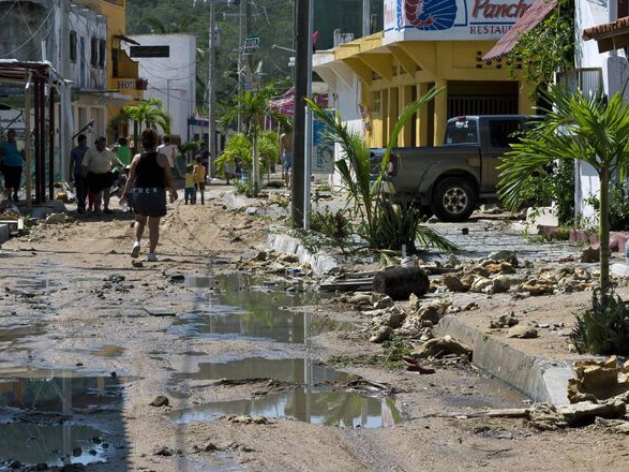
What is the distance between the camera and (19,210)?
2641 centimetres

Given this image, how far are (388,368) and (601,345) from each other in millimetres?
1557

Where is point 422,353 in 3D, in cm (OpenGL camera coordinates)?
(81, -88, -989)

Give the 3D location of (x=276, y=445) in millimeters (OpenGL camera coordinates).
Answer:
(-195, -1089, -6827)

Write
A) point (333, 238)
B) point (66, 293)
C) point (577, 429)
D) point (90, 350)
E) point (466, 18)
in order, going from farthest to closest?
point (466, 18) > point (333, 238) > point (66, 293) > point (90, 350) > point (577, 429)

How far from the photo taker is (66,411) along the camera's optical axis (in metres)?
7.73

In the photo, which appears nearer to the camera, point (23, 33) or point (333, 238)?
point (333, 238)

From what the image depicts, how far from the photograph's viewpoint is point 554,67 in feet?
68.5

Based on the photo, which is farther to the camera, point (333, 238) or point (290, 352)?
point (333, 238)

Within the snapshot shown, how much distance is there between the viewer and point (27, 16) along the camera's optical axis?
47074mm

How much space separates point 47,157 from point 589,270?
26918mm

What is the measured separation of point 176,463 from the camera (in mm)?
6413

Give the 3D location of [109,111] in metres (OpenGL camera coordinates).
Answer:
(-9.48, 5.78, -60.77)

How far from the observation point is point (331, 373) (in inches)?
362

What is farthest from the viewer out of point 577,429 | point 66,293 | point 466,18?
point 466,18

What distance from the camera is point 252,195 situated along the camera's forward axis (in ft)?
113

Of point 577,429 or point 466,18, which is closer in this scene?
point 577,429

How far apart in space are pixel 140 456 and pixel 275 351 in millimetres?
3726

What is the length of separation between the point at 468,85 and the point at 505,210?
7794 mm

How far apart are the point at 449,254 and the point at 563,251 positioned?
171cm

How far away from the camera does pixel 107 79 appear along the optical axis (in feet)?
196

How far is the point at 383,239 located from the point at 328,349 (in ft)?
22.2

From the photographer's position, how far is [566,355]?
872 cm
